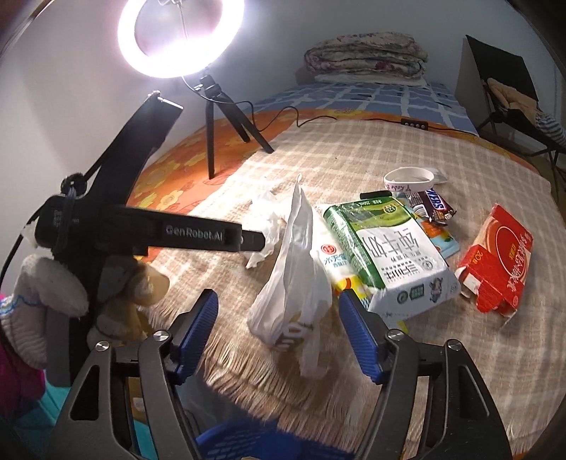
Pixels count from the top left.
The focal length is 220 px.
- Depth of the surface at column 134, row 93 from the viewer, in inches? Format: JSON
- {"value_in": 20.0}
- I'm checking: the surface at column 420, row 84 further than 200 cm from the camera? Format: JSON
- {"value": false}
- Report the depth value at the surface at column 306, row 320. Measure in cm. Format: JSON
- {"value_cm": 12.8}
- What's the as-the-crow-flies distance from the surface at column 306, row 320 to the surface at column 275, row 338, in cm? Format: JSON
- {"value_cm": 2.7}
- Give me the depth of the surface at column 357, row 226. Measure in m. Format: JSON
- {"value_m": 0.179}
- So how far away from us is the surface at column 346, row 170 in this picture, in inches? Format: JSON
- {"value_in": 11.8}
